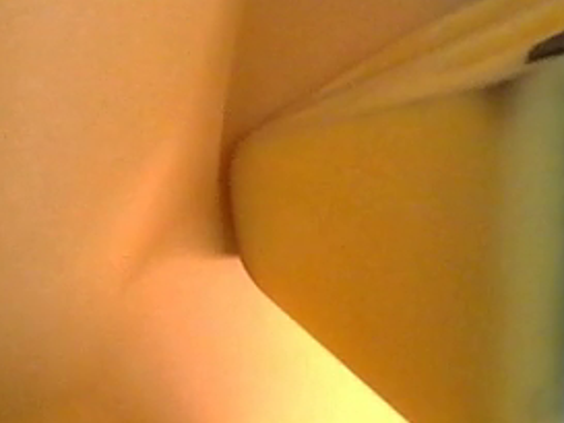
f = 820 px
The point at (418,15) sits 3.9 in from the camera.
The range from the camera to the point at (443,353) is 2.4 in.
The actual distance between the point at (89,399) and the point at (500,393) is close to 1.5 in.
The distance from the camera to the point at (89,399) is 2.9 in.
From the viewpoint of this photo, the point at (127,192) is 2.9 in away.
